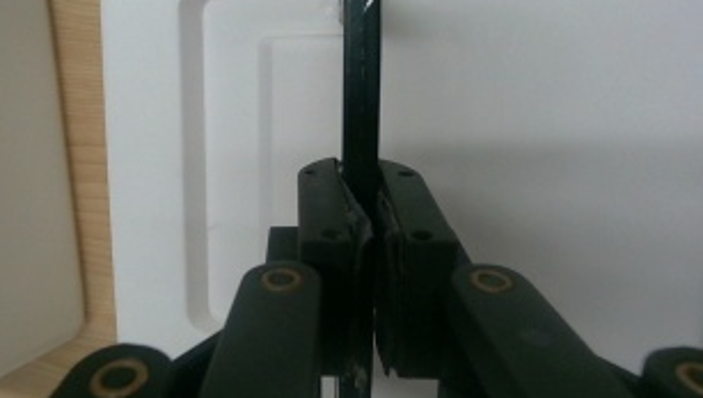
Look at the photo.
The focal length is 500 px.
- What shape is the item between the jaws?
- It is long, thin and straight.
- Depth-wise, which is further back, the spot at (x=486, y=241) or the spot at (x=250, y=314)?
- The spot at (x=486, y=241)
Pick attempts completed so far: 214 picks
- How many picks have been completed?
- So far, 214 picks have been completed.
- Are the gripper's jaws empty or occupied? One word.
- Occupied
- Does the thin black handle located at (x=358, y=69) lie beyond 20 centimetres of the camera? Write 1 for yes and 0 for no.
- 0
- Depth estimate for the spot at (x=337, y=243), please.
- Approx. 7.8 centimetres
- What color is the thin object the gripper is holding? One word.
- Black
